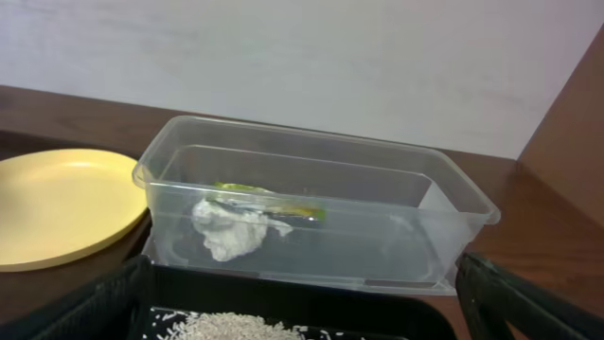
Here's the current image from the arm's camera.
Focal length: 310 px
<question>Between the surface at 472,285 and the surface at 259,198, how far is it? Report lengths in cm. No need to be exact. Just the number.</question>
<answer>18</answer>
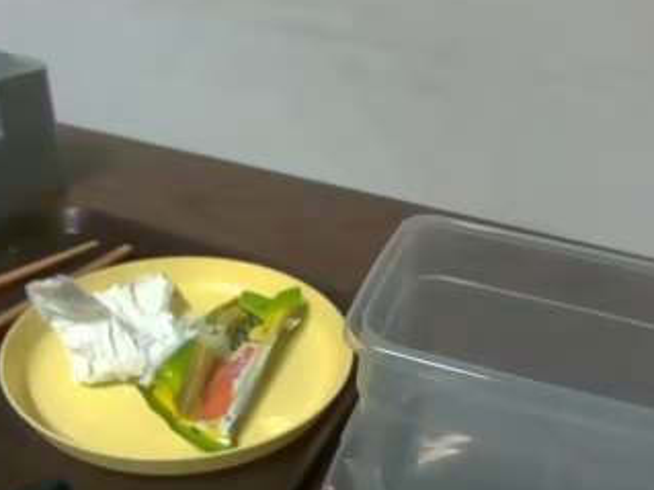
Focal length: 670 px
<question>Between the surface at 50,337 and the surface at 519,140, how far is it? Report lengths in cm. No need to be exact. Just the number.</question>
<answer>40</answer>
